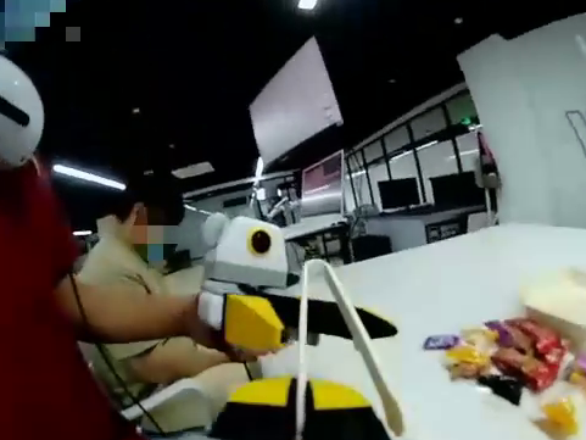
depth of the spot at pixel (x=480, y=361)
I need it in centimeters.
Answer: 16.4
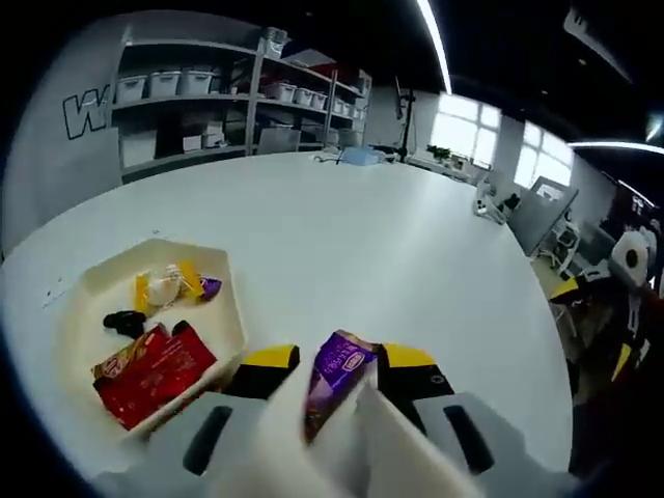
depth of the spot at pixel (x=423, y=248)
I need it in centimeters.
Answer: 32.4
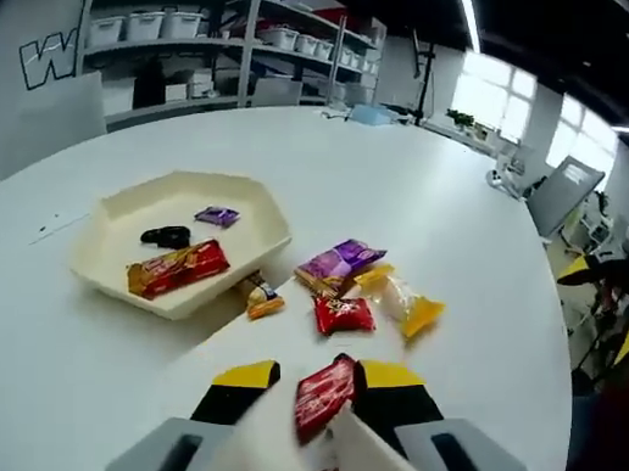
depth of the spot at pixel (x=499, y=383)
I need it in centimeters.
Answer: 13.5
